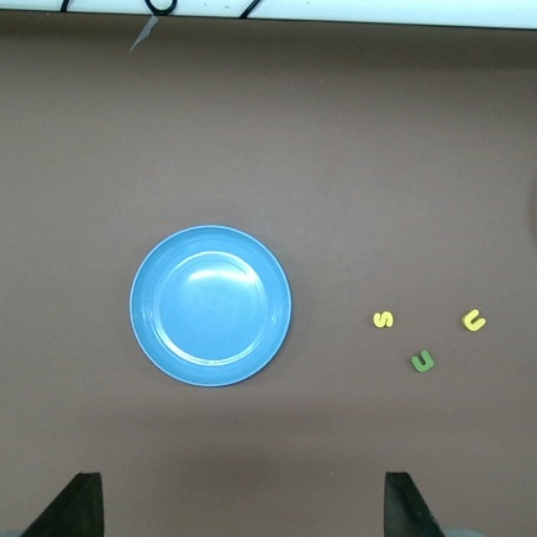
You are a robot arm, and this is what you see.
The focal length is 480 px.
Operator: Along the gripper's pointing direction, would the blue plate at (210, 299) lie beyond a 10 inches advance? Return a boolean.
Robot: True
Operator: The blue plate — how much sideways and how much up or down to line up, in inches?
Robot: 2.8 inches left, 1.0 inches up
